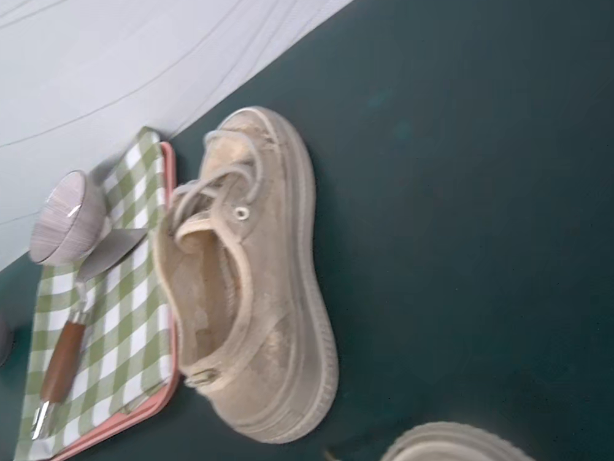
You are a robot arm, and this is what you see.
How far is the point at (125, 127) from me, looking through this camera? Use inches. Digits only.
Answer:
19.2
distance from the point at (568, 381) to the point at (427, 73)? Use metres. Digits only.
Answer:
0.218
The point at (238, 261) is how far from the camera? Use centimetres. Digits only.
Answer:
23.3
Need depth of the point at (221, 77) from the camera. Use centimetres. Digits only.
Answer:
46.3
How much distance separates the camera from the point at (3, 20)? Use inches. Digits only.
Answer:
14.5
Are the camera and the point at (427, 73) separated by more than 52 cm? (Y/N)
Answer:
N
